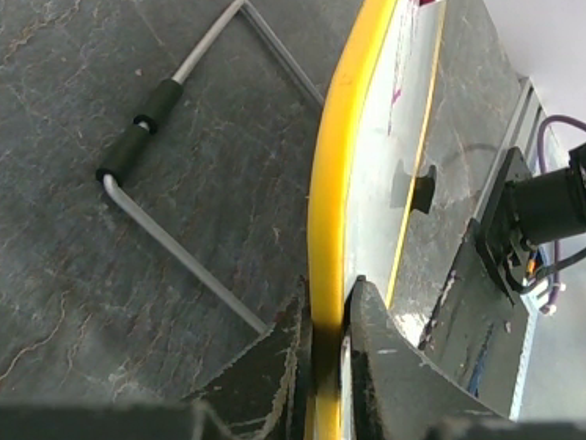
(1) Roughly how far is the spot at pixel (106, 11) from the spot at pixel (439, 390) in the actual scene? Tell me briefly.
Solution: I'd say 22.4 centimeters.
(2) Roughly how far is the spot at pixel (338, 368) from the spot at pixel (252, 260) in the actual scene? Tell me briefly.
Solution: I'd say 16.4 centimeters.
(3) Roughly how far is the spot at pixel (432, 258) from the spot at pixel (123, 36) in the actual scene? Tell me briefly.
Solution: I'd say 26.1 centimeters.
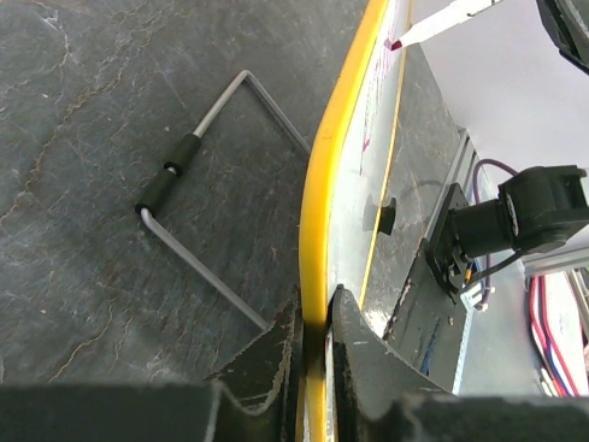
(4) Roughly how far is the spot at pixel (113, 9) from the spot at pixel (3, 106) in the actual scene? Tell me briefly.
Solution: I'd say 9.2 centimeters.
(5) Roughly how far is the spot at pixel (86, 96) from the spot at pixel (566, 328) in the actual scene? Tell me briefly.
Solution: I'd say 101.0 centimeters.
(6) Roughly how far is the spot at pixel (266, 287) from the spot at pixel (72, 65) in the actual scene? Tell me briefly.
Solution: I'd say 15.2 centimeters.
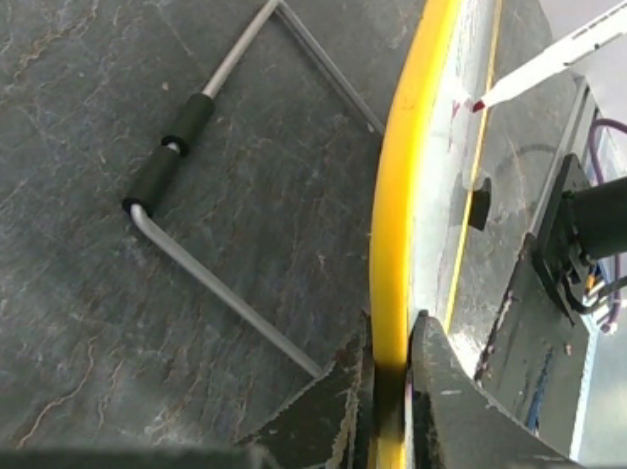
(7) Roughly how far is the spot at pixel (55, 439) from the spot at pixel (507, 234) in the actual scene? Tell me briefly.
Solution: I'd say 35.3 centimeters.
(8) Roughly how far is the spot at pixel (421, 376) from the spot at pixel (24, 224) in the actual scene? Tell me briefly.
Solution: I'd say 14.1 centimeters.
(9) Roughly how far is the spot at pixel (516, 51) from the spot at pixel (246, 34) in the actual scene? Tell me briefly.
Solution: I'd say 38.6 centimeters.
